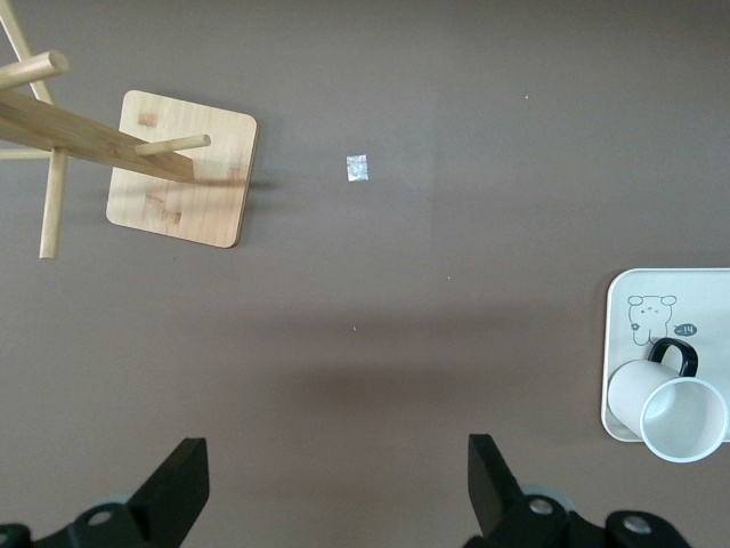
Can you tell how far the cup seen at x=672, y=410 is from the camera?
approx. 54.5 centimeters
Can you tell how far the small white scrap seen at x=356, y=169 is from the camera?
approx. 52.9 centimeters
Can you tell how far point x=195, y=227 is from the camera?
approx. 53.5 centimeters
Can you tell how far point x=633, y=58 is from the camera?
approx. 51.0 centimeters
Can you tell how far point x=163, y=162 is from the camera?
approx. 45.2 centimeters
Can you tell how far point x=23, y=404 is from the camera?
approx. 56.8 centimeters
